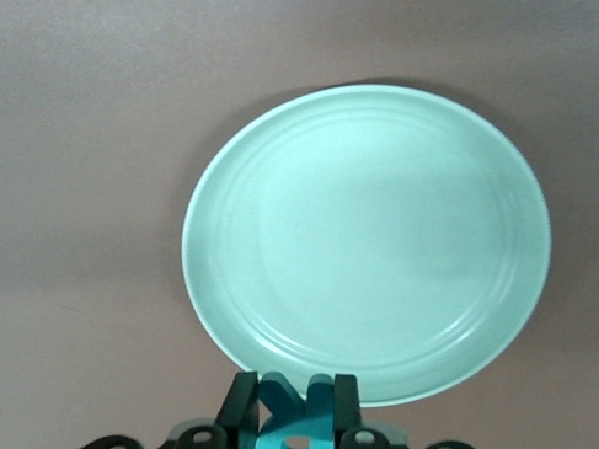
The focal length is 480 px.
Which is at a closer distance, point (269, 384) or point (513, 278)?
point (269, 384)

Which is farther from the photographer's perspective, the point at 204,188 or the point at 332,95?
the point at 204,188

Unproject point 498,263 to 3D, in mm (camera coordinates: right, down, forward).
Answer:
(116, 23, 271)

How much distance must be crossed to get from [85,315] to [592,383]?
347mm

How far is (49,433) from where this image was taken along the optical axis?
14.36 inches

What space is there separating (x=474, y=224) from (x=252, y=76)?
0.146 m

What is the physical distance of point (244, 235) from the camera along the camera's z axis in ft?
0.917

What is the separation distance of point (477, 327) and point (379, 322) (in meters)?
0.060

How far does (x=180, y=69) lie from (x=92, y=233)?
11.3 cm

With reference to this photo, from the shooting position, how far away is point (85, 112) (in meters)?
0.260

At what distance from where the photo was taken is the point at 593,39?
0.229 meters

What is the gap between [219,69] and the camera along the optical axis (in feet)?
0.809

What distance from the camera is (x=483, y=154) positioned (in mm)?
242

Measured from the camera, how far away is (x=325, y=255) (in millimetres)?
283

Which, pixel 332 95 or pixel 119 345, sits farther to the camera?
pixel 119 345

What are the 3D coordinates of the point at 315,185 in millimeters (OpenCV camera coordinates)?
(9, -22, 265)

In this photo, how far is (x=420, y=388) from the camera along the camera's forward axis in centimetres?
29.4

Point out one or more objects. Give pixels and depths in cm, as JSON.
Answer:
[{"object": "teal letter", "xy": [293, 433], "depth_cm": 14.8}]
